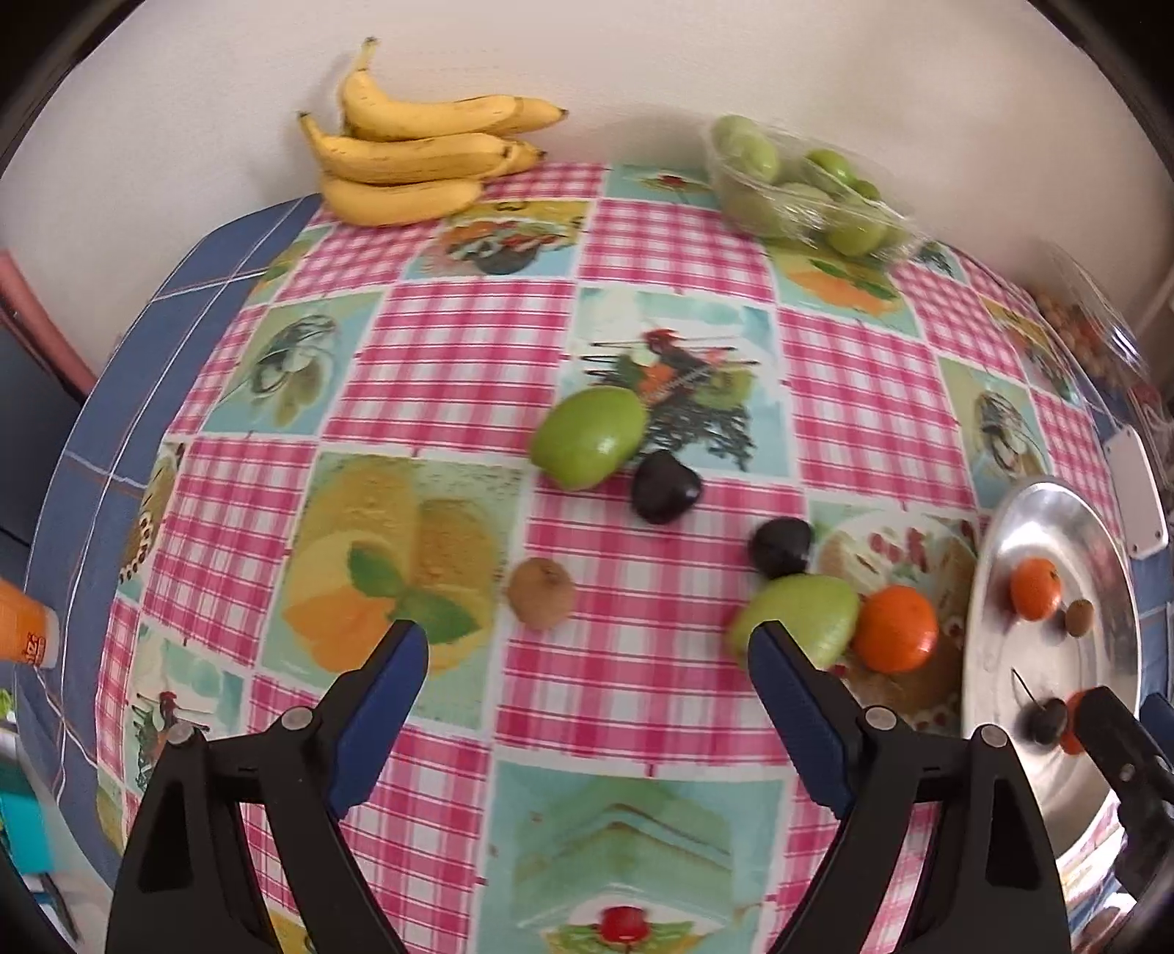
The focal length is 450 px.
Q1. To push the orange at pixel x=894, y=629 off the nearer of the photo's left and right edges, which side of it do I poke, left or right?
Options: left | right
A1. left

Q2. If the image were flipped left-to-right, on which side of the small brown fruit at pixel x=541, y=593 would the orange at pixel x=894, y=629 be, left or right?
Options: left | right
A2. left

